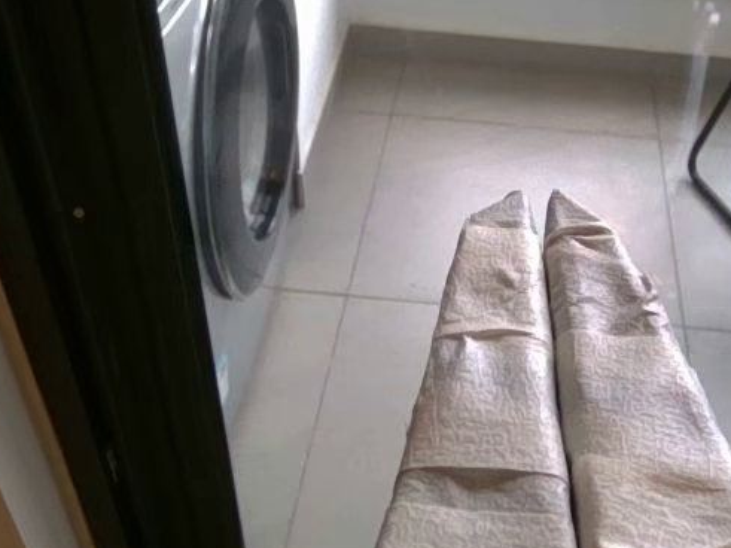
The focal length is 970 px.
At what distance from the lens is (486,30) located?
2263mm

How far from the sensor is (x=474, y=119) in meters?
2.108

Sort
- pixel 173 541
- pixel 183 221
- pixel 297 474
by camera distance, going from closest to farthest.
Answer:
1. pixel 183 221
2. pixel 173 541
3. pixel 297 474

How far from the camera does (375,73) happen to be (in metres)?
2.221

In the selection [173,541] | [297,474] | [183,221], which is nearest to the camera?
[183,221]

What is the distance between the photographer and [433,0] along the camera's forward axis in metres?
2.236

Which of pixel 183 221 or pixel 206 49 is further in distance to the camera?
pixel 206 49

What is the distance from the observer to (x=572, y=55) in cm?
227.1

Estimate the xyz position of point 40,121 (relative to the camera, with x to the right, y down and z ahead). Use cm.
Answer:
(-22.8, -10.7, 71.9)

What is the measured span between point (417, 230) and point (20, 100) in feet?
3.970

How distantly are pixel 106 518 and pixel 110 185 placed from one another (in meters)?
0.378

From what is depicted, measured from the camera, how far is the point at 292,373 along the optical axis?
1.596 m

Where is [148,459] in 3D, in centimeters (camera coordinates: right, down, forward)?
(-21.0, 18.5, 98.2)

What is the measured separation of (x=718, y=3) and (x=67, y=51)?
182.8 centimetres

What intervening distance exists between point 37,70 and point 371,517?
0.889 meters

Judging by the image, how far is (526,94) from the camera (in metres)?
2.177

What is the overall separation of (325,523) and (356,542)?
56mm

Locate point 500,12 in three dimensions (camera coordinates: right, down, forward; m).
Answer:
(0.318, -0.596, 2.232)

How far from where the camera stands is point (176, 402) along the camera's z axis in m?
0.922

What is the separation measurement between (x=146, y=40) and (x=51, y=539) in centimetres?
48.0

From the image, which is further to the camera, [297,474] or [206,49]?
[297,474]

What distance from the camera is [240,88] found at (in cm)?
124.7
